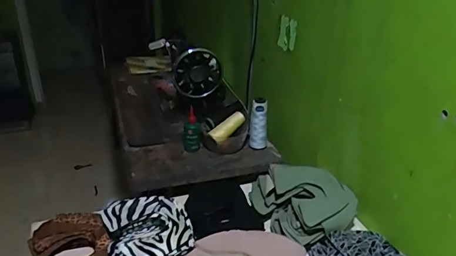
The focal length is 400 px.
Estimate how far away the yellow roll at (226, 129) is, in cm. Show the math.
Edges: (212, 139), (244, 115)
Real size ≈ 10.2 cm
Size in pixels = √((244 - 212)² + (139 - 115)²) = 40 px
Depth = focal length · real size / size in pixels = 400 · 10.2 / 40 = 102.0 cm
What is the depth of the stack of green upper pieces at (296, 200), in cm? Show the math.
Edges: (249, 200), (357, 200)
Real size ≈ 21.0 cm
Size in pixels = 357 - 249 = 108 px
Depth = focal length · real size / size in pixels = 400 · 21.0 / 108 = 77.8 cm
